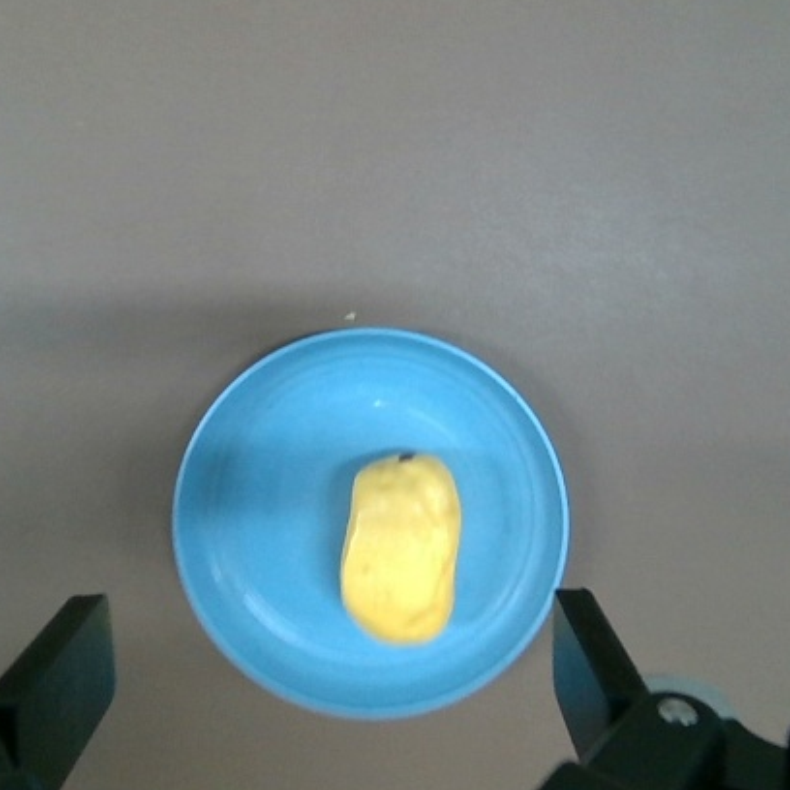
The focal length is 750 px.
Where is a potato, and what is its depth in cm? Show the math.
Location: (401, 548)
Edges: (391, 643), (410, 455)
Span in the image = sqrt((410 - 391)^2 + (643 - 455)^2) = 189 px
Physical span ≈ 8.8 cm
Depth = focal length * physical span / span in the image = 750 * 8.8 / 189 = 34.9 cm
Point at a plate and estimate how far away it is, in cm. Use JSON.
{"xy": [264, 486], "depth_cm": 39.2}
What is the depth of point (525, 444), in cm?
37.5
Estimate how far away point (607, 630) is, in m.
0.130
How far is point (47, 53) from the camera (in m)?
0.390
